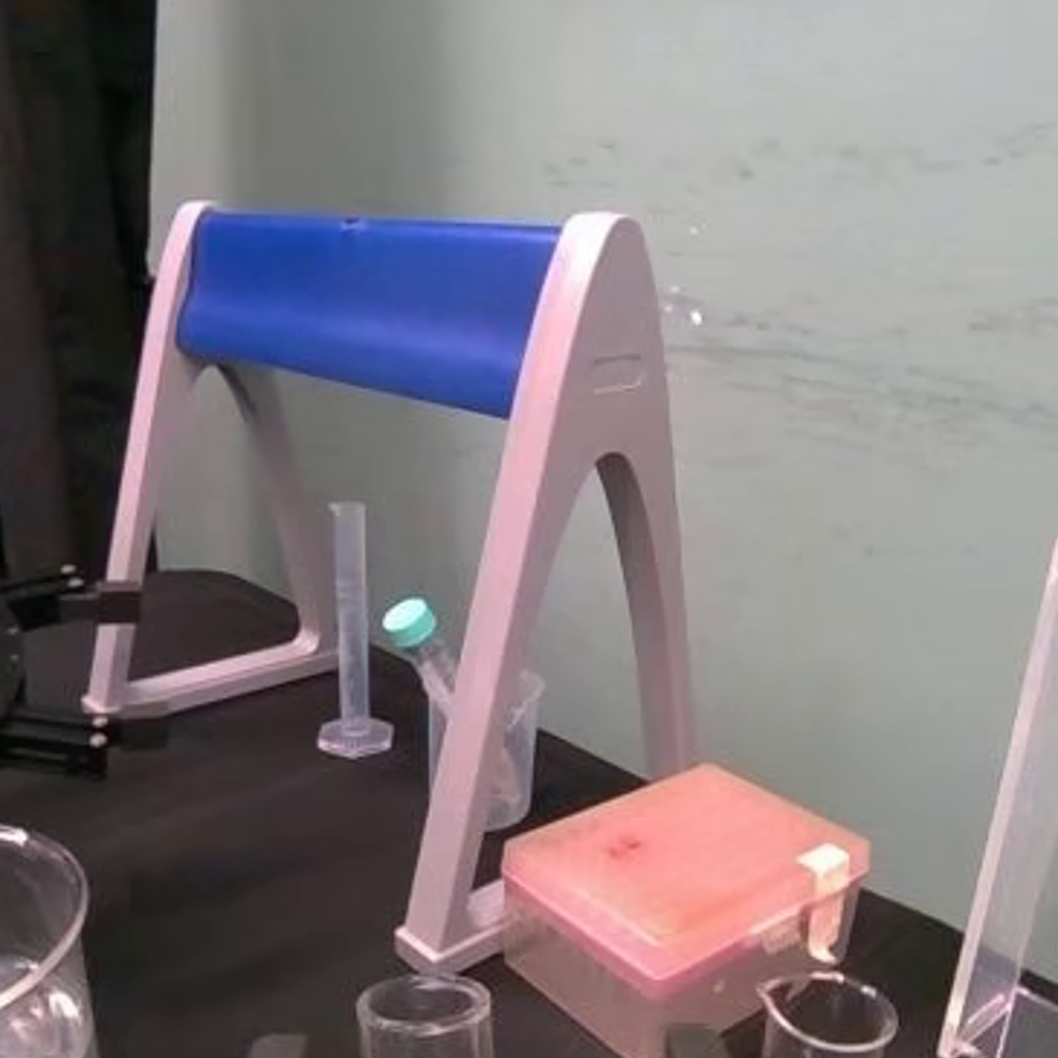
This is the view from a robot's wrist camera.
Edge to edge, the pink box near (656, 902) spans 12.8 cm.
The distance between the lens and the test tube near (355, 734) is 62.6 cm.
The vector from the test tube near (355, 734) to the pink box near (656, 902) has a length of 26.4 cm.
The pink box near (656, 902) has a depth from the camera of 39.4 cm.
